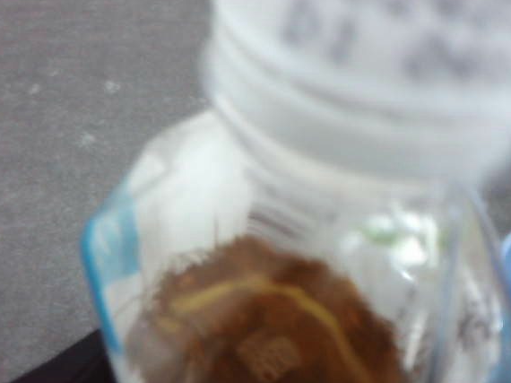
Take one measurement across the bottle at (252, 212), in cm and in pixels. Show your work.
Actual size: about 28.1 cm
Endpoints: (96, 212), (484, 212)
Apparent size = 484 - 96 = 388 px
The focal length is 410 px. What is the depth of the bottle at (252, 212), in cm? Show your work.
Distance = focal length * actual size / apparent size = 410 * 28.1 / 388 = 29.7 cm
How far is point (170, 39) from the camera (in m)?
0.428
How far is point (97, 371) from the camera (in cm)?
8.9
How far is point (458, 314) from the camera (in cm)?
25.5
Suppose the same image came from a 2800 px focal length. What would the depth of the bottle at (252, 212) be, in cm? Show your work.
Distance = focal length * actual size / apparent size = 2800 * 28.1 / 388 = 202.8 cm
